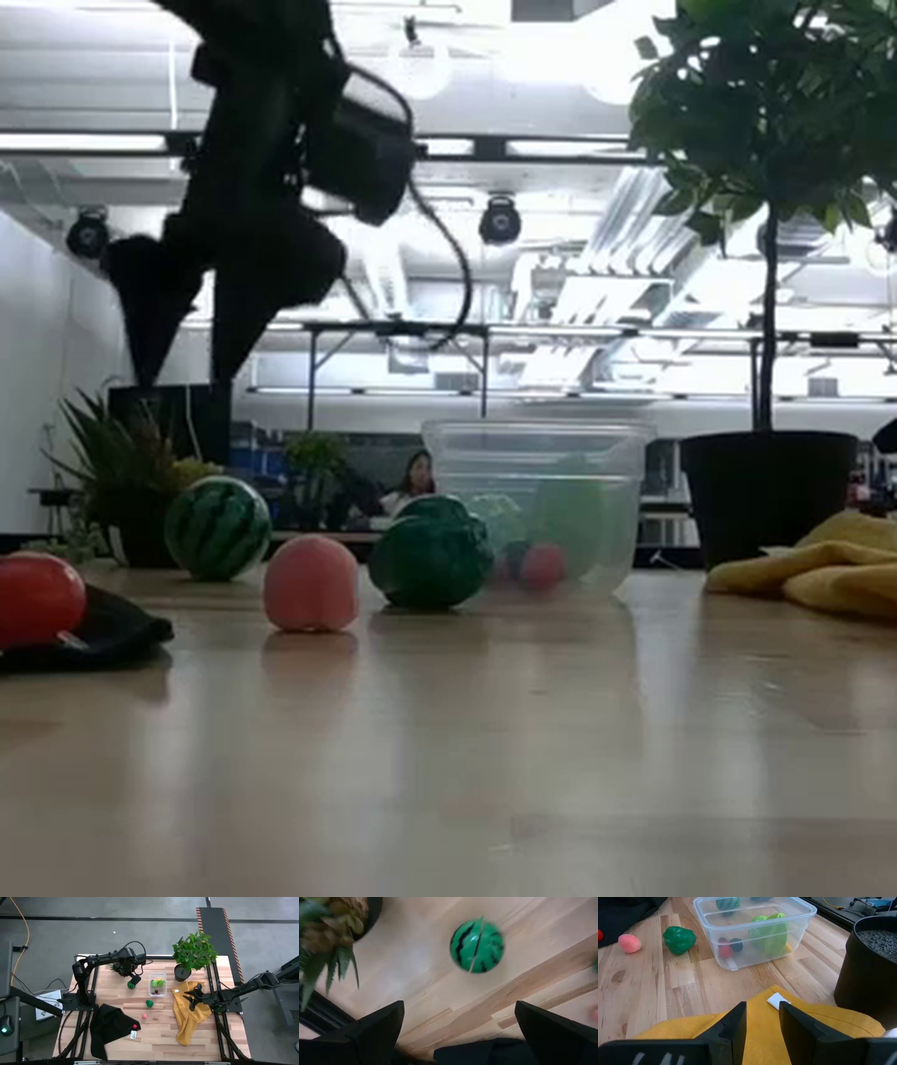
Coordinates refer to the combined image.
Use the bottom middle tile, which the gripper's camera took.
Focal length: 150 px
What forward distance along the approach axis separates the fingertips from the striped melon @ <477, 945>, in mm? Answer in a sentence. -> The along-axis distance from the fingertips to the striped melon @ <477, 945> works out to 60 mm.
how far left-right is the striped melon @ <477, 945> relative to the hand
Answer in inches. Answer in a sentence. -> To be in line with the striped melon @ <477, 945>, the fingertips should slide 0.7 in to the right.
